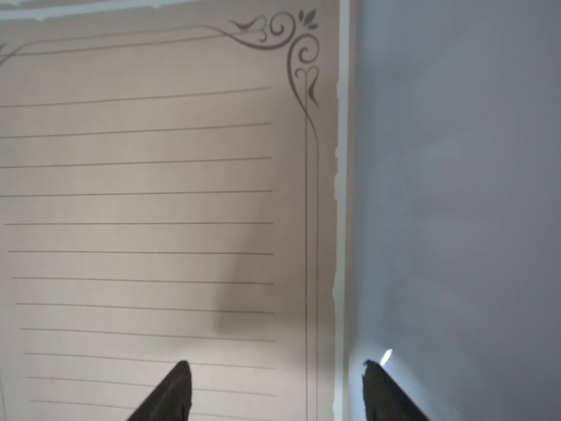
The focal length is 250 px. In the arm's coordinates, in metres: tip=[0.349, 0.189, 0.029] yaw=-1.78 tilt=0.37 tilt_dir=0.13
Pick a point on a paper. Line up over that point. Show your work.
Paper: pixel (132, 138)
Spot straight below the gripper: (281, 349)
Gap right in the image ~ -0.064 m
Gap up in the image ~ 0.083 m
Image right, in the arm's axes = (cos(yaw), sin(yaw)) = (cos(-1.78), sin(-1.78)) = (-0.208, -0.978)
Image up, in the arm's axes = (-sin(yaw), cos(yaw)) = (0.978, -0.208)
Move = gap right * image right + gap up * image up = -0.064 * (-0.208, -0.978) + 0.083 * (0.978, -0.208) = (0.094, 0.045) m
Goal = tip + move = (0.349, 0.189) + (0.094, 0.045) = (0.443, 0.234) m
Length of the move = sqrt(0.094**2 + 0.045**2) = 0.104 m
Already lined up (within 0.02 m)? 0.104 >= 0.02, so no
